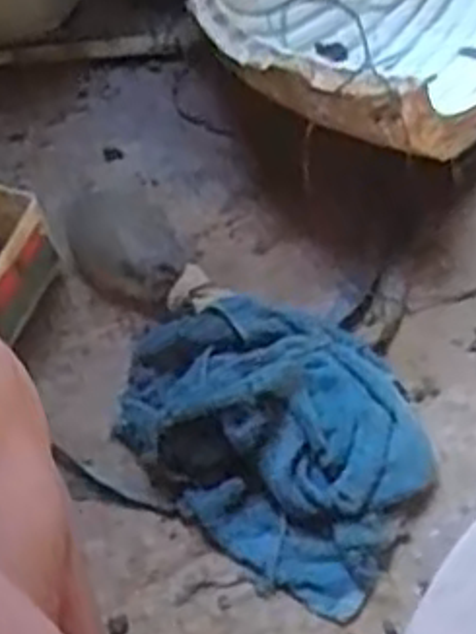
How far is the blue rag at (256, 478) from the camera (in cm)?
87.2
